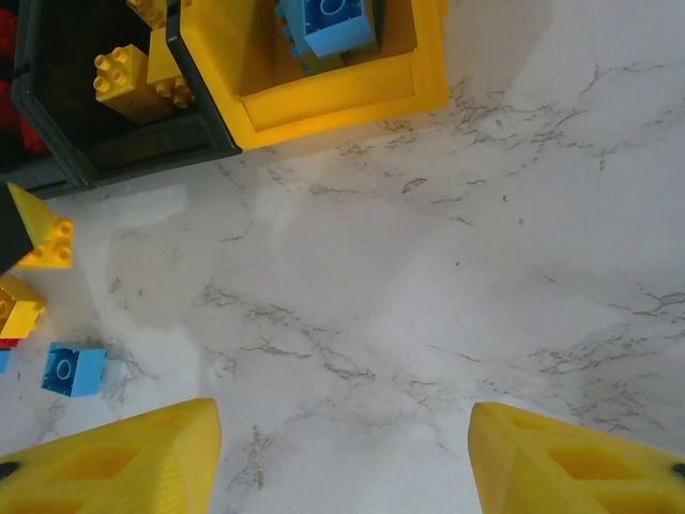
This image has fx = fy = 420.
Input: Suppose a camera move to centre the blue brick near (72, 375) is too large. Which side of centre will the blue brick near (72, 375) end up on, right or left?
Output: Right
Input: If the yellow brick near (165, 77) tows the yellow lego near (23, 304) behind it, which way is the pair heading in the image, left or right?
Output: Right
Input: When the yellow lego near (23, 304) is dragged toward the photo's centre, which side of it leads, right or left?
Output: Right
